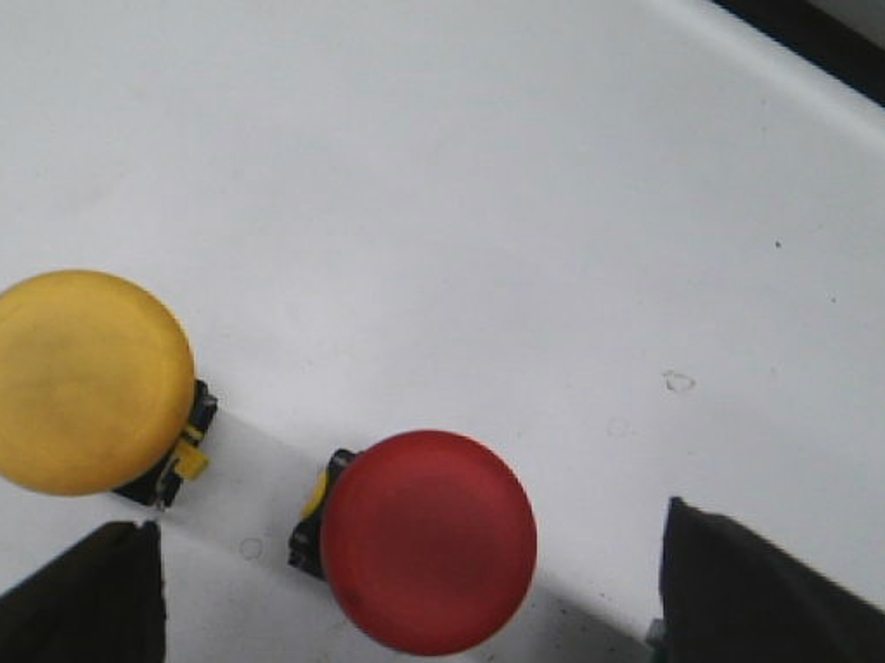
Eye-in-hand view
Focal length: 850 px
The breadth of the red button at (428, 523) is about 1.5 in.
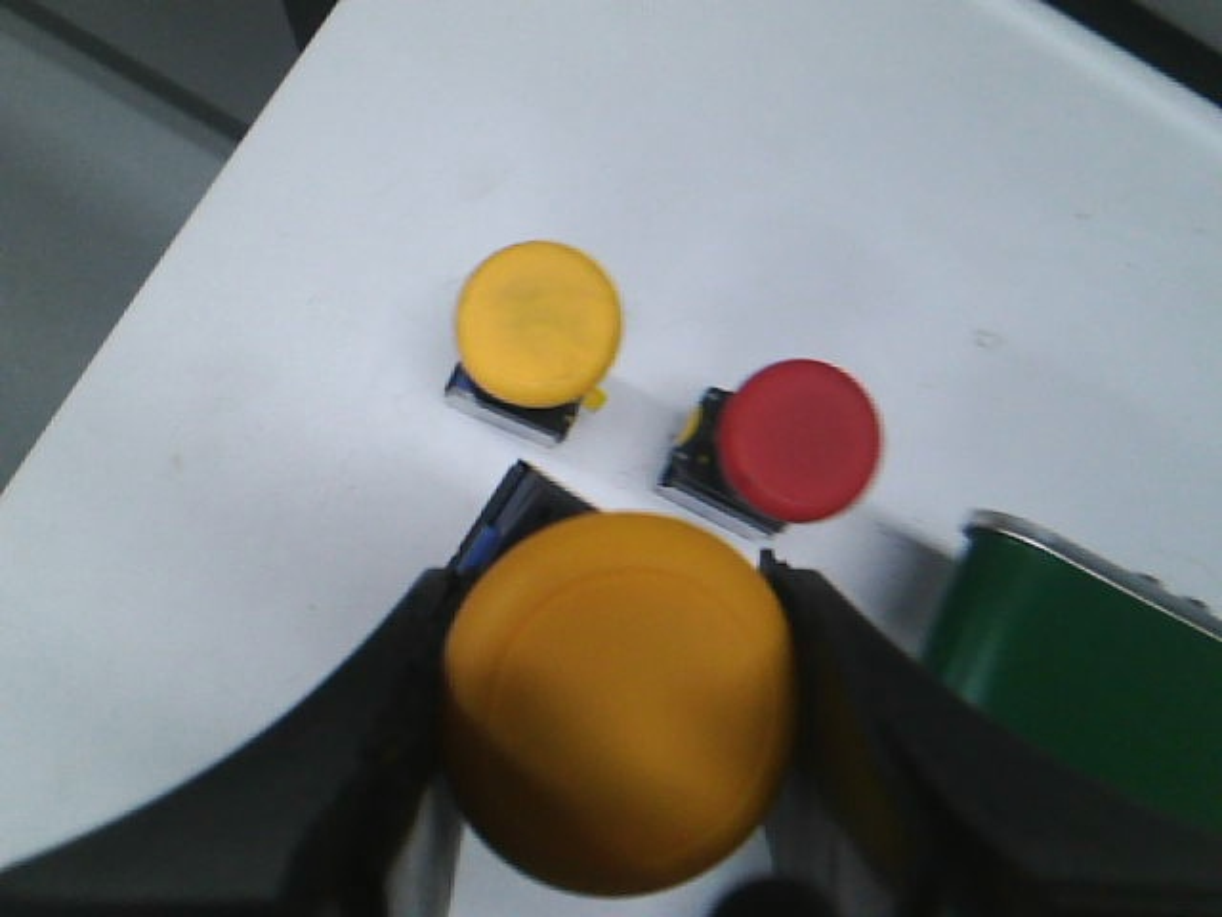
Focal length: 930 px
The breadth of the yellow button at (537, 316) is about 1.4 in.
